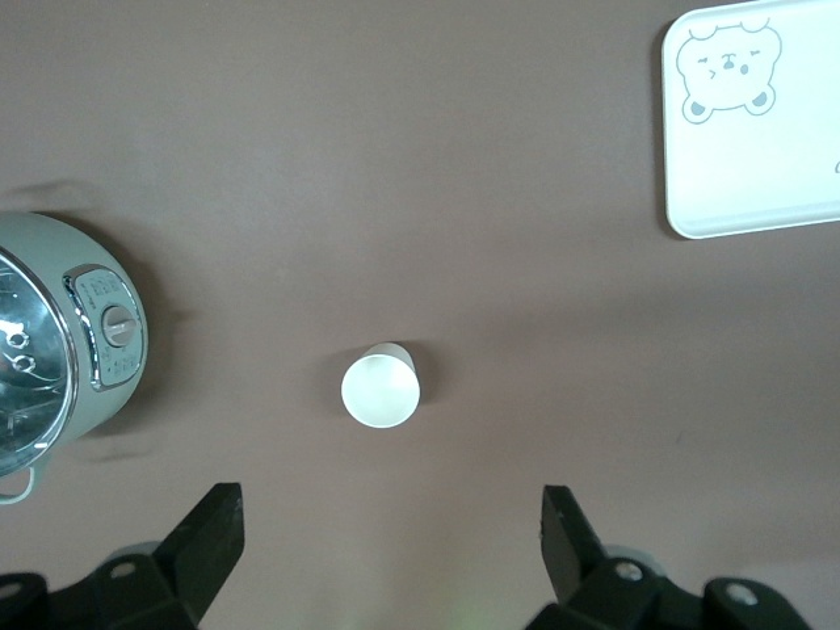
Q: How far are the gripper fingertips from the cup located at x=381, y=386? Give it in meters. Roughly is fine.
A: 0.33 m.
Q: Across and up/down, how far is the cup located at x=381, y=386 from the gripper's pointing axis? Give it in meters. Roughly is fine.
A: Left: 0.03 m / down: 0.03 m.
